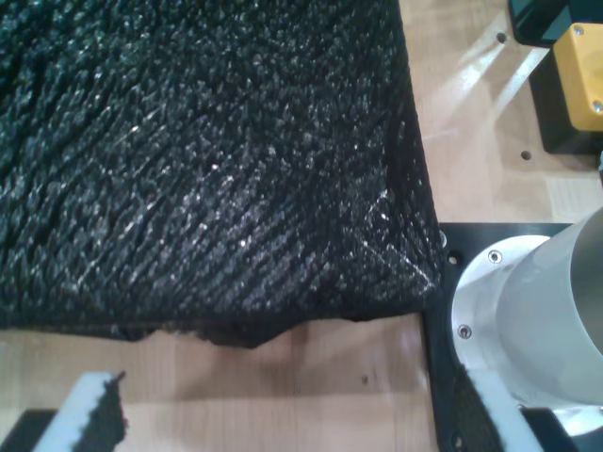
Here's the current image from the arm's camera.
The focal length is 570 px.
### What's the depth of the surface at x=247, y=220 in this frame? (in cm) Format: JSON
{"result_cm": 26.9}

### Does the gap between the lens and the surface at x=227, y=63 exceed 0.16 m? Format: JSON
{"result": true}

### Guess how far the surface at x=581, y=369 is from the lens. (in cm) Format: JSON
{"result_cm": 25.6}

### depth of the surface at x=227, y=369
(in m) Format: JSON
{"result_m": 0.334}

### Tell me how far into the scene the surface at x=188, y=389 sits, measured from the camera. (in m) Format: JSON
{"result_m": 0.328}

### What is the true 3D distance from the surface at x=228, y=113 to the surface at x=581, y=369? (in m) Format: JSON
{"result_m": 0.204}

